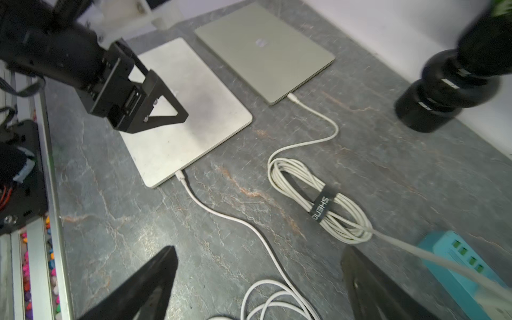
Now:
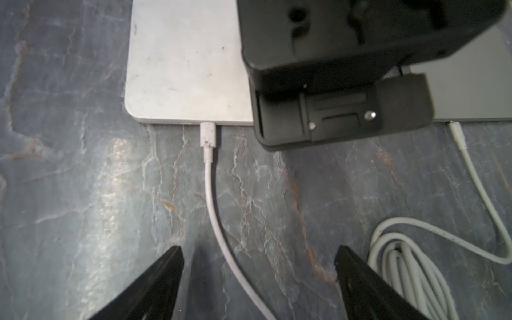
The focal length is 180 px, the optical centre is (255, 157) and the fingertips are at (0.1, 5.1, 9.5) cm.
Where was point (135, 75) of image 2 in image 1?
[143, 173]
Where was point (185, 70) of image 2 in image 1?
[159, 159]
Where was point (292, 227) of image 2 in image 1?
[231, 186]
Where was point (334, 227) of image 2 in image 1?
[249, 175]
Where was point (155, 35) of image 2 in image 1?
[142, 155]
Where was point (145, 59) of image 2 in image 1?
[144, 165]
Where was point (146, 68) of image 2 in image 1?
[146, 168]
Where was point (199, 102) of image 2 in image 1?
[170, 166]
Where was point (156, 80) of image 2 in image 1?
[151, 169]
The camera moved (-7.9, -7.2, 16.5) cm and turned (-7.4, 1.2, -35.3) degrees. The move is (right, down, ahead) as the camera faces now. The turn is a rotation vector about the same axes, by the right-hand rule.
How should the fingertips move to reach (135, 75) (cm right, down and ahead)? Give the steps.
In image 1: (143, 173)
Lens distortion: small, but non-square pixels can throw off triangulation
Depth by eye ≈ 11.9 cm
Right of the camera ≈ -8.0 cm
Down from the camera ≈ -5.1 cm
Offset = (right, down, depth) − fingertips = (-8.0, -5.1, 11.9) − (0.1, 5.1, 9.5) = (-8.1, -10.2, 2.4) cm
Between the fingers? no
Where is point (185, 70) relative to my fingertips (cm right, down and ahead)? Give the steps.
In image 1: (159, 159)
Lens distortion: small
With the camera's turn undone = (159, 159) rotated by (7.4, -1.2, 35.3) degrees = (176, 78)
Disparity in x = 176 − 185 = -9 px, too small to triangulate
Depth by eye ≈ 12.7 cm
Right of the camera ≈ -5.0 cm
Down from the camera ≈ -5.7 cm
Offset = (right, down, depth) − fingertips = (-5.0, -5.7, 12.7) − (0.1, 5.1, 9.5) = (-5.1, -10.8, 3.2) cm
Between the fingers? no
